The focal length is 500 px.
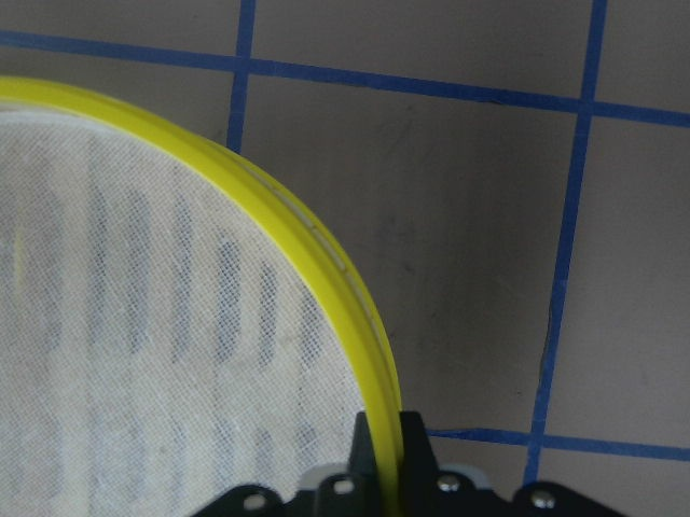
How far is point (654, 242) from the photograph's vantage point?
13.76 inches

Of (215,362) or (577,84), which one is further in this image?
(577,84)

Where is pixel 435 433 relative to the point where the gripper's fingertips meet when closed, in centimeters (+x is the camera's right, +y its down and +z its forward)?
(5.0, 6.9, 20.1)

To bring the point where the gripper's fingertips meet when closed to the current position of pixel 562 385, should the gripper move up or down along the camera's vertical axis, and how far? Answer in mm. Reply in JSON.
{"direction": "down", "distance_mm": 34}

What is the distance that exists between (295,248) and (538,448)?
31.8 cm

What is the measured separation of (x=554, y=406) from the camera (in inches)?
14.16

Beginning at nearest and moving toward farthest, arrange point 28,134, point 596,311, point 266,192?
point 266,192 → point 28,134 → point 596,311

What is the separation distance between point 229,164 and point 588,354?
322 millimetres

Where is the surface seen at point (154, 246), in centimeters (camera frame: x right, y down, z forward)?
(-6.1, -0.3, 15.4)

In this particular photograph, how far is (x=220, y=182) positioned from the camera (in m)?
0.120

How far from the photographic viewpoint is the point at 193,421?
160 mm

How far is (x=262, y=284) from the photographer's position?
151 mm

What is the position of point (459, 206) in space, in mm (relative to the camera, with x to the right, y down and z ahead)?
(75, -34, 345)

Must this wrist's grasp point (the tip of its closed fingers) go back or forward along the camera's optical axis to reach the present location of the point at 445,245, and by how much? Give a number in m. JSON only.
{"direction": "forward", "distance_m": 0.188}

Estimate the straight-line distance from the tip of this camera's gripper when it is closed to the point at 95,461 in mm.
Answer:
98

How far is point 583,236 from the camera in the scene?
1.143 feet

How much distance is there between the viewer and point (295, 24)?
1.089ft

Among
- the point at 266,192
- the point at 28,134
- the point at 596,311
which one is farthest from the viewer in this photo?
the point at 596,311

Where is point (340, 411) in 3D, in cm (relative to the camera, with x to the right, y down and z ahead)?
(-0.3, 4.8, 15.1)

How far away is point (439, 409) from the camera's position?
0.359 meters

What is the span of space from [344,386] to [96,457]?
0.294 ft

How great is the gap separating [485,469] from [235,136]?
297 millimetres

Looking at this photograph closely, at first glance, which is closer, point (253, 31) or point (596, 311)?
point (253, 31)

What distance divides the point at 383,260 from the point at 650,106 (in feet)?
0.695

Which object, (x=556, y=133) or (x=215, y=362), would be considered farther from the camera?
(x=556, y=133)

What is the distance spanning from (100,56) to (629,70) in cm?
35.7

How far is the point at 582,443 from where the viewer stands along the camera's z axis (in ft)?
1.190
